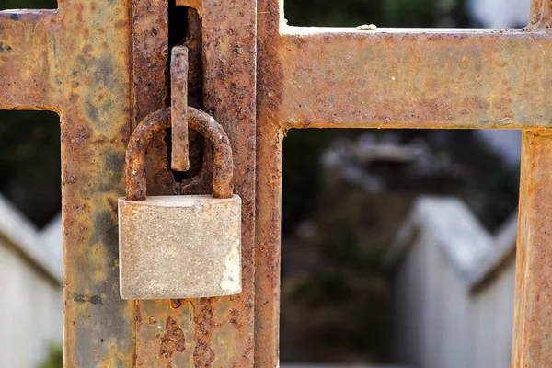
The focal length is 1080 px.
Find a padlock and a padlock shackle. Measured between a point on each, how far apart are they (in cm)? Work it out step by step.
Padlock: pixel (179, 224), depth ≈ 43.7 cm
Padlock shackle: pixel (164, 124), depth ≈ 44.4 cm
Offset across the image ≈ 4.1 cm
Depth offset = 44.4 - 43.7 = 0.7 cm
Distance = √(offset across the image² + depth offset²) = √(4.1² + 0.7²) = 4.2 cm
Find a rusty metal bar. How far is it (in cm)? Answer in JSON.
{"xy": [178, 109], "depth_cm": 43.5}
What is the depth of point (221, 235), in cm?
44.0
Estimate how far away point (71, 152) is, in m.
0.464
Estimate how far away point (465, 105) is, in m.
0.465
